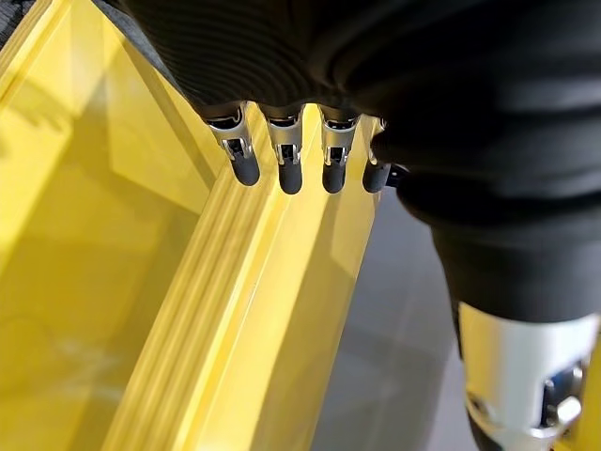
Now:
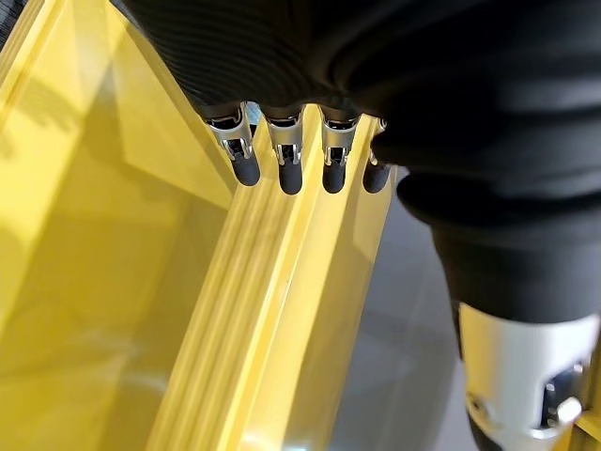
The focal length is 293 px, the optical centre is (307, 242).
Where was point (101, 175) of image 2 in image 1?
[87, 181]
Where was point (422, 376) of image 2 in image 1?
[404, 398]
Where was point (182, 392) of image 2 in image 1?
[139, 396]
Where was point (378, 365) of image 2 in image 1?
[361, 386]
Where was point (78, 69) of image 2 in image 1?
[71, 79]
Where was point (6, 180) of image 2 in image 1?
out of view
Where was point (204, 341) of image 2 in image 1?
[165, 344]
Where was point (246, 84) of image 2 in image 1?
on the gripper
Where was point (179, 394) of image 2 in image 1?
[136, 398]
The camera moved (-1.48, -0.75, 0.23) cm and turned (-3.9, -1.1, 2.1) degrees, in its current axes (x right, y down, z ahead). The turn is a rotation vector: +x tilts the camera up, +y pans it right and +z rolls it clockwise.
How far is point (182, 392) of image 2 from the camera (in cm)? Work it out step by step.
Same point in image 1: (139, 396)
Lens distortion: small
With the camera's turn undone = (139, 396) rotated by (3.9, 1.1, -2.1) degrees = (157, 376)
Parallax in x = 157 - 182 = -25 px
Pixels from centre = 157 - 307 = -150 px
Depth = (focal length × move right - pixels from centre × move ahead) / parallax = (293 × (-1.48) - (-150) × 0.23) / (-25) = (-433.64 - (-34.5)) / (-25) = -399.14 / (-25) = 16.0 cm
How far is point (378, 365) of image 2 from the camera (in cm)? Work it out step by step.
Same point in image 1: (361, 386)
Lens distortion: small
With the camera's turn undone = (361, 386) rotated by (3.9, 1.1, -2.1) degrees = (370, 360)
Parallax in x = 370 - 378 = -8 px, too small to triangulate
Depth by eye ≈ 52.0 cm
